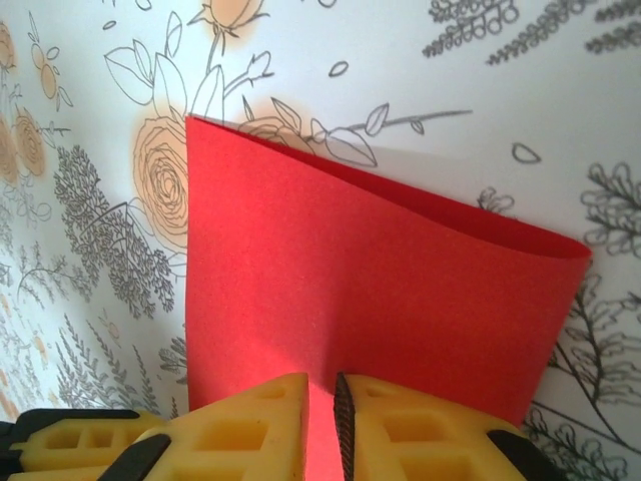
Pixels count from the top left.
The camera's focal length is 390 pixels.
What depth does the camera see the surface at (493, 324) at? 6.5 cm
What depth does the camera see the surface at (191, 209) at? 11.0 cm
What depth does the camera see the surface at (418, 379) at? 7.8 cm
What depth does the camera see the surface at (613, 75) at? 4.9 cm
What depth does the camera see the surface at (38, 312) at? 23.3 cm
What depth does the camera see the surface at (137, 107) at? 11.4 cm
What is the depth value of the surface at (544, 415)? 6.6 cm
